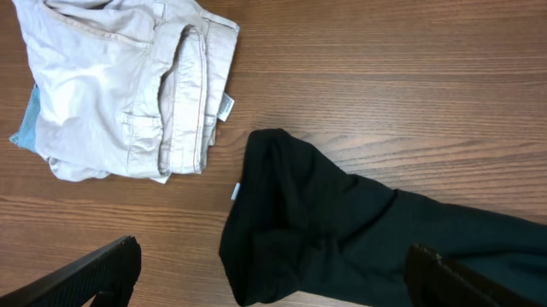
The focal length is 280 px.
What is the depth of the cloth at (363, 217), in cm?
37.5
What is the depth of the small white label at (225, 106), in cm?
41.4
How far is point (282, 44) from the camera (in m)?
0.421
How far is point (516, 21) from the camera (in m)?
0.394
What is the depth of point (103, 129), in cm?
34.9
